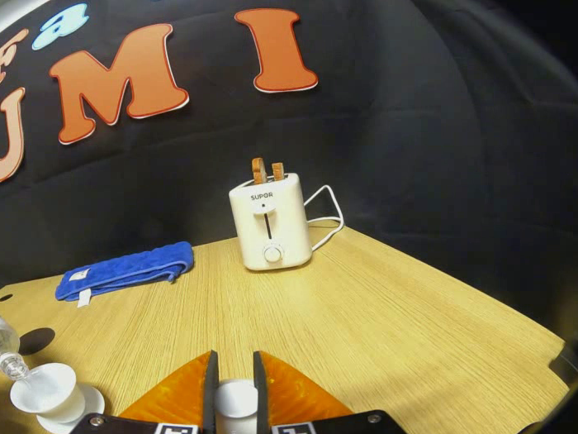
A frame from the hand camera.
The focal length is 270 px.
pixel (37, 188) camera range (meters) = 0.479
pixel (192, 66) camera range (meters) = 0.516
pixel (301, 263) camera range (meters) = 0.448
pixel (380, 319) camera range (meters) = 0.268
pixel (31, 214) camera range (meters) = 0.492
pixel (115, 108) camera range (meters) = 0.502
